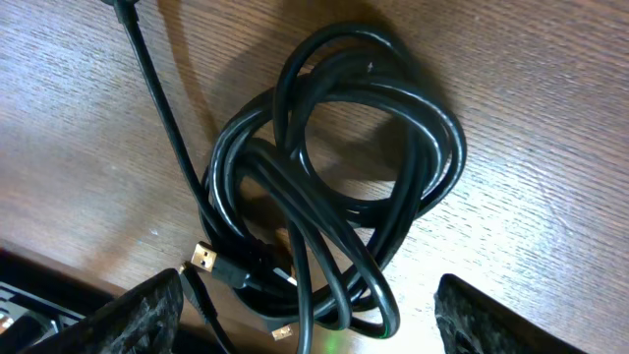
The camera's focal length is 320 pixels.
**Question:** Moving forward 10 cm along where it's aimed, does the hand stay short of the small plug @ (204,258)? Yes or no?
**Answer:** No.

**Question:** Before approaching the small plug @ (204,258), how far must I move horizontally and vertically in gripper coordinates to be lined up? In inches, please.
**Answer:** 2.2 in left; 1.4 in down.

